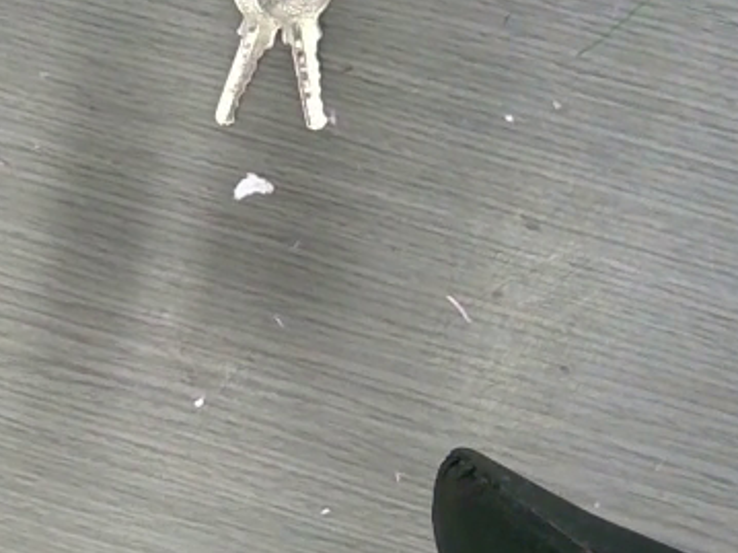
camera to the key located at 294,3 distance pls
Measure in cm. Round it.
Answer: The camera is separated from the key located at 294,3 by 23 cm.
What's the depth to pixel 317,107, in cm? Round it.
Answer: The distance from the camera to pixel 317,107 is 24 cm.
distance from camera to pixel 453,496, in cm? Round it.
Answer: The estimated depth of pixel 453,496 from the camera is 14 cm.
